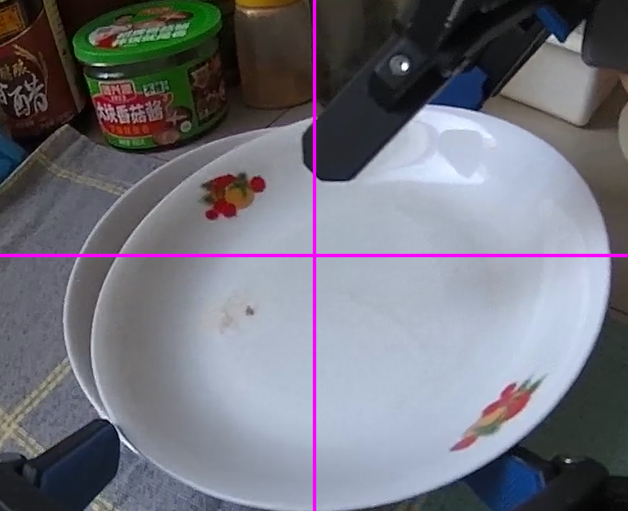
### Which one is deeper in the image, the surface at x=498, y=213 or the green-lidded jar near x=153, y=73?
green-lidded jar near x=153, y=73

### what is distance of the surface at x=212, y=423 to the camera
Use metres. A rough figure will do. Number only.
0.15

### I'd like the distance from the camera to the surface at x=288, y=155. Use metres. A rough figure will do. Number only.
0.21

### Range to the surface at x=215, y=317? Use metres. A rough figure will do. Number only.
0.18

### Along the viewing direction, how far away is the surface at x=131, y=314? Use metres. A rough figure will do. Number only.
0.17

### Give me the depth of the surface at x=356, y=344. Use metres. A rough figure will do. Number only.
0.17

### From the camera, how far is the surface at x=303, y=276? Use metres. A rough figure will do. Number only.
0.19

